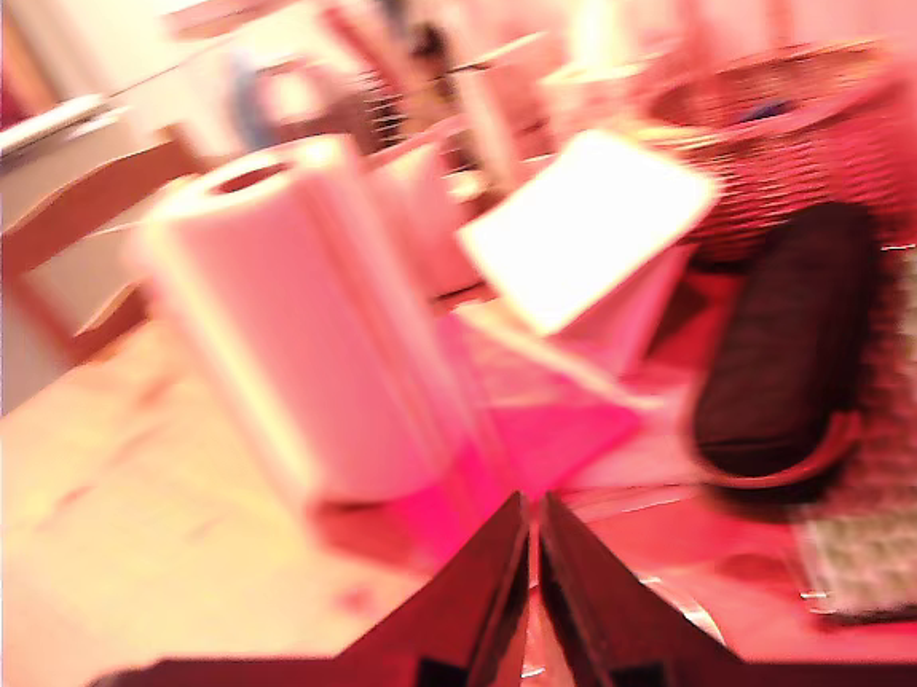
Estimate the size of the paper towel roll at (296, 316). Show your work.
True size ≈ 22.2 cm
Opposite edges: (227, 166), (380, 500)
Size in the image = √((380 − 227)² + (500 − 166)²) = 367 px
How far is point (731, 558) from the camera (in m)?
0.361
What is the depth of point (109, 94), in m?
1.767
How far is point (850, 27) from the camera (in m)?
0.638
